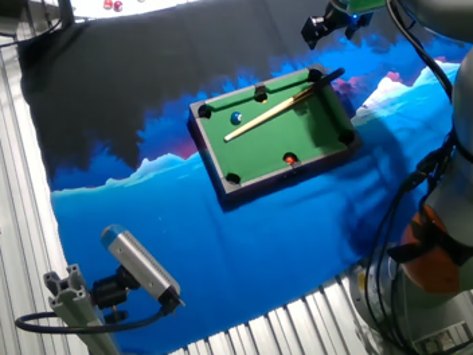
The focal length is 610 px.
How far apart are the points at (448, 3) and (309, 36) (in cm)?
45.4
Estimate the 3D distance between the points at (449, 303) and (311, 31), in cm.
57.4
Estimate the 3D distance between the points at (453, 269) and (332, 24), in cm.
54.7
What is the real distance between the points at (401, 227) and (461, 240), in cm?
11.6
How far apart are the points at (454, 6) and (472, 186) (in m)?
0.253
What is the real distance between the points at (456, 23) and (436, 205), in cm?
27.9
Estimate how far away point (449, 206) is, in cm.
90.9
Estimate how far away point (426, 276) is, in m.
0.955
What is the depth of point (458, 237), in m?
0.905
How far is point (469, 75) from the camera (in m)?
0.736
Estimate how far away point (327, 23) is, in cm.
124.4
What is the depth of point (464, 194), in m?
0.880
